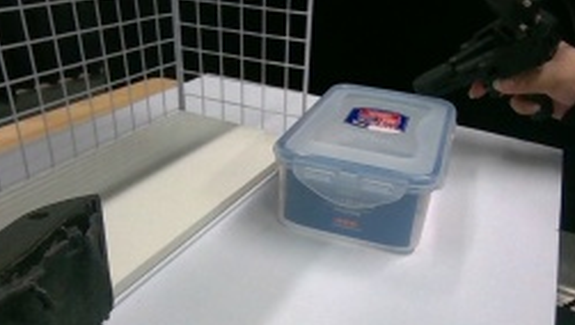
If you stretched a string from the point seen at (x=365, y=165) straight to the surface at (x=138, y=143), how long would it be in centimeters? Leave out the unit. 24.7
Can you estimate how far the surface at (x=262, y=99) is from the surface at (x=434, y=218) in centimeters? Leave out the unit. 33.9
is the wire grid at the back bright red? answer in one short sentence no, the wire grid is a light grey or white.
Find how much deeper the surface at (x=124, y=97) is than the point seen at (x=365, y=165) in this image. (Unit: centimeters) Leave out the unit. 27.6
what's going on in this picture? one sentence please a clear plastic container with a lid sits on a white surface next to a wire grid, with a hand holding a black device at the upper right.
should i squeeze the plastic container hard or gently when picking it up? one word gently
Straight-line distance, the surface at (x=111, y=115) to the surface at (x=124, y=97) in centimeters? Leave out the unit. 7.2
